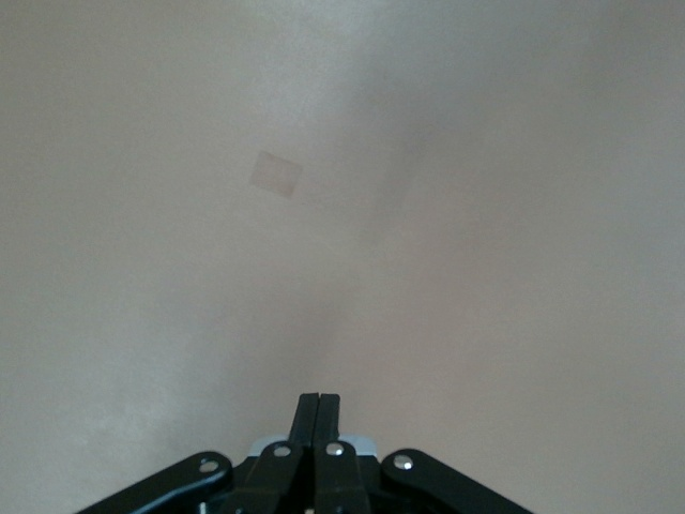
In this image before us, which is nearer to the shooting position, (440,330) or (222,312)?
(222,312)

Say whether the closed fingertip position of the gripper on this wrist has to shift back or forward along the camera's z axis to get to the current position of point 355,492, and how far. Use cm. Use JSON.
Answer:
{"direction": "back", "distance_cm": 7.2}

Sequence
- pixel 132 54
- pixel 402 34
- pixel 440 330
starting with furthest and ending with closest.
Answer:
pixel 440 330
pixel 402 34
pixel 132 54

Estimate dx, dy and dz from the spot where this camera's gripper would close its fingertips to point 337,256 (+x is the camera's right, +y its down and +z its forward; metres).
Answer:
(0.005, -0.066, 0.131)

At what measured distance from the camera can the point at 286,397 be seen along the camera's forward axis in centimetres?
30.6

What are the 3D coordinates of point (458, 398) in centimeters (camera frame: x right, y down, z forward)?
(9.0, 10.9, 32.9)

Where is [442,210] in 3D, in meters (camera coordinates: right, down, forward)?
(0.070, -0.037, 0.302)

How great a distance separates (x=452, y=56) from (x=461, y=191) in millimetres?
93

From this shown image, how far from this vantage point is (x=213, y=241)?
280 mm

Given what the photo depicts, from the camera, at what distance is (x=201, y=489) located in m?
0.102

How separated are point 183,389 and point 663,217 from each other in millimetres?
394

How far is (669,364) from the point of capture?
1.170ft

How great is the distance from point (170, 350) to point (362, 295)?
5.50 inches

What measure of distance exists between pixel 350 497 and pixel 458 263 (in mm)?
241

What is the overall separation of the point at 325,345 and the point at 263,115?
0.166 meters

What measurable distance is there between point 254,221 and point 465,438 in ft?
0.787

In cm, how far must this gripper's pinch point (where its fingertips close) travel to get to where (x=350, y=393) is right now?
15.5

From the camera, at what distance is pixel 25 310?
26.8cm

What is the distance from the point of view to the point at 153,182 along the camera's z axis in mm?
268

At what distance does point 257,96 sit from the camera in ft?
0.886

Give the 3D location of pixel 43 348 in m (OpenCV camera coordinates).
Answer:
(-0.202, 0.058, 0.274)

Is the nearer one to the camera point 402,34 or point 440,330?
point 402,34

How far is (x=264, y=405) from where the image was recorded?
0.998 feet

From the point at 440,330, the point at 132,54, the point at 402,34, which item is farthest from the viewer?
the point at 440,330

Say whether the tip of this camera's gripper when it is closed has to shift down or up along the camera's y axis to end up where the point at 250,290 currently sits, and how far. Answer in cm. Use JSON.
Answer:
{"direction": "up", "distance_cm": 4.2}

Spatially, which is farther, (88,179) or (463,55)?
(463,55)

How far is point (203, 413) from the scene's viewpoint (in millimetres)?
298
